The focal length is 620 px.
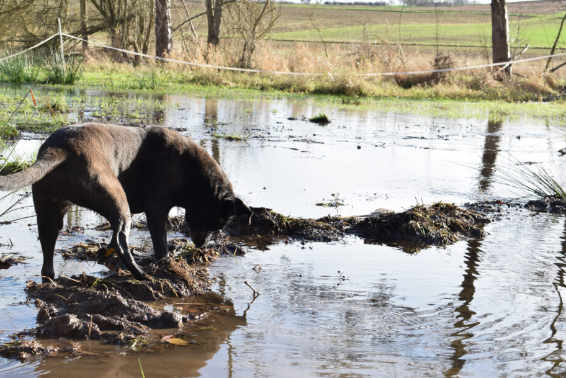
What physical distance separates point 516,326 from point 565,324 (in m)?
0.34

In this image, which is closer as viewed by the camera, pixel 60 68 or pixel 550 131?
pixel 550 131

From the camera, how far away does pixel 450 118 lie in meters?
16.4

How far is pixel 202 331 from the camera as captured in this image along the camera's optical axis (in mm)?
3746

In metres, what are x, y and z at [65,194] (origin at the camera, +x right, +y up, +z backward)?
(-1.40, -0.04, -3.99)

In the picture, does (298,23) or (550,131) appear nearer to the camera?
(550,131)

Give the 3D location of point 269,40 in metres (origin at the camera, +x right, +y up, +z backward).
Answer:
(-0.54, 5.76, -24.07)

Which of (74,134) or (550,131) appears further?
(550,131)

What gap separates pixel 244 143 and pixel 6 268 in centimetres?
646

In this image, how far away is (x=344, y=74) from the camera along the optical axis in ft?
70.3

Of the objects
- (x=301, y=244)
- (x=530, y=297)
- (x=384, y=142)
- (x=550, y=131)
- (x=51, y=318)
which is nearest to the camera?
(x=51, y=318)

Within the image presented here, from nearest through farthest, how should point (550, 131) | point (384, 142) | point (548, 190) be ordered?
point (548, 190) < point (384, 142) < point (550, 131)

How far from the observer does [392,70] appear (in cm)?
2431

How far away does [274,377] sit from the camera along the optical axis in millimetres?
3186

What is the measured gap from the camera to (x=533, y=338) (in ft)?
12.6

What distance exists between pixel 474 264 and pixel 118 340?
318 centimetres

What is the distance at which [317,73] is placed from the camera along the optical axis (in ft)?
71.6

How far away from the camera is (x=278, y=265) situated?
16.8ft

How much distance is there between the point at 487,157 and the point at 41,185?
27.7ft

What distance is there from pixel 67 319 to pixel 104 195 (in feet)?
2.77

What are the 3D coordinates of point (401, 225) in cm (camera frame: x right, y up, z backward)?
(117, -36, -618)

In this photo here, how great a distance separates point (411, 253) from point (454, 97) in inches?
697

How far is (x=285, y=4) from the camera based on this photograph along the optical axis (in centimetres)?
7905
